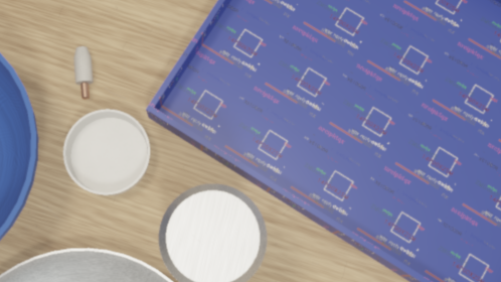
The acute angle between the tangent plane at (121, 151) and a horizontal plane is 0°.
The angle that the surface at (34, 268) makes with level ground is 34°.
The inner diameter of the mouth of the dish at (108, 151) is 0.05 m.
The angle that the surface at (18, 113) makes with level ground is 62°.
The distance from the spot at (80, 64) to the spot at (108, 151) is 0.06 m.
